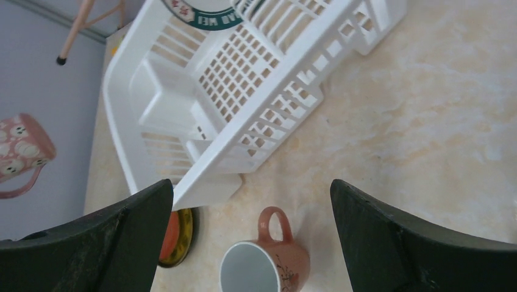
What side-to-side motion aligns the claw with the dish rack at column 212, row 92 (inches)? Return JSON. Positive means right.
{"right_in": -3.2}
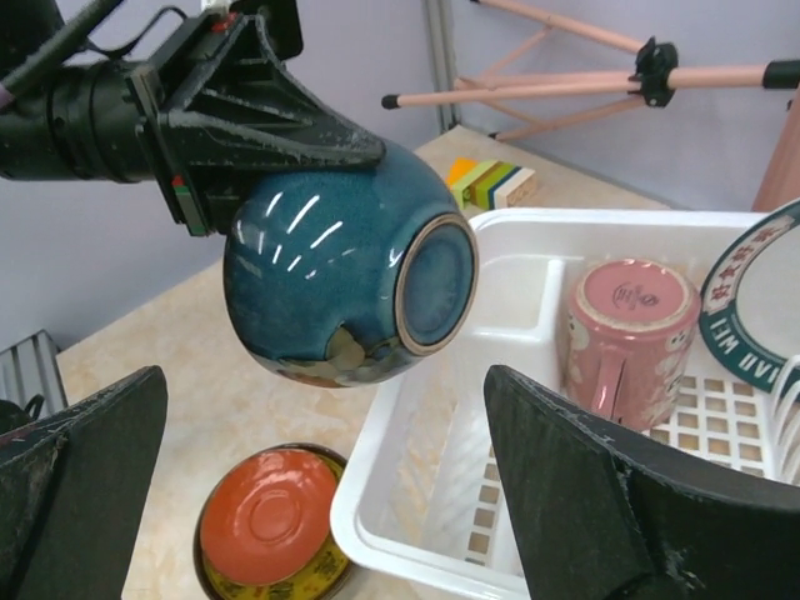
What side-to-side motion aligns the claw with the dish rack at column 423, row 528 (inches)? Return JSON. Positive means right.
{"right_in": 2.7}
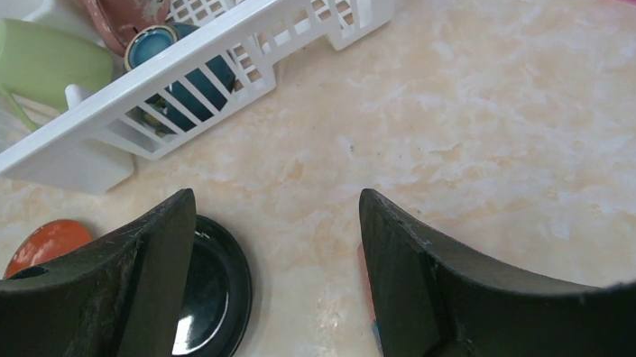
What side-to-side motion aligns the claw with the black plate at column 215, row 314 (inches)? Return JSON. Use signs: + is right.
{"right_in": -2.3}
